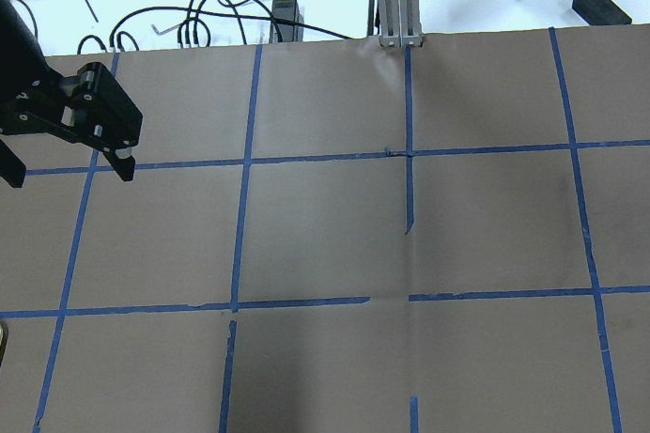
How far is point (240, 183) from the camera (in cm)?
98.1
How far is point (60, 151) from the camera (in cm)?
101.9
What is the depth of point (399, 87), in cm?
103.5
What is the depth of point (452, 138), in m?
0.985
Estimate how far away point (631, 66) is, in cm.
103.2
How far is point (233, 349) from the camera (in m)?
0.866
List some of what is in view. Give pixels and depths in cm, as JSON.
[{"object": "aluminium frame post", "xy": [399, 12], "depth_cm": 100.2}, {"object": "black cable bundle", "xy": [207, 3], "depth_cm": 123.2}]
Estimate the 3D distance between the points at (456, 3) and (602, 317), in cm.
69.8
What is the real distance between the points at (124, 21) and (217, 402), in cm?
80.8
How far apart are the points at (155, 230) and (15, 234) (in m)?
0.209
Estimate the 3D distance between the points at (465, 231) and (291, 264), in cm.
24.7
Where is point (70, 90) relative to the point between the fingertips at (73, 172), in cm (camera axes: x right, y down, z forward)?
4.4, -3.6, -9.3
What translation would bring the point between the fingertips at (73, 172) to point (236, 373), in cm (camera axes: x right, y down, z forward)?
5.4, 19.5, 31.9
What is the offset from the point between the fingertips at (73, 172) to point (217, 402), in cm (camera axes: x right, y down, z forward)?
3.4, 23.1, 30.2
